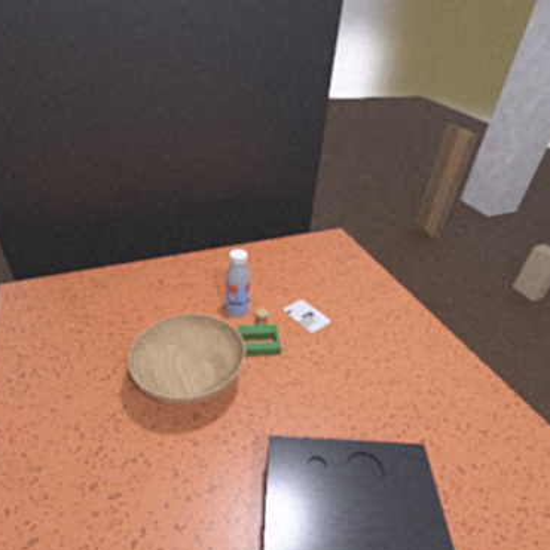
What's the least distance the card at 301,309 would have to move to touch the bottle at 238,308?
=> 7.2 cm
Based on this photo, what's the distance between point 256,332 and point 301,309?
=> 13.0 cm
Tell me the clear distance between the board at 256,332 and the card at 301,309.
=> 5.2 cm
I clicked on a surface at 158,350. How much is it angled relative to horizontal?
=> 48 deg
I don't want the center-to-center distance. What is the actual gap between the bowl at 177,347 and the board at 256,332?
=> 2.2 cm
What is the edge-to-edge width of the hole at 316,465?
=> 2.6 cm
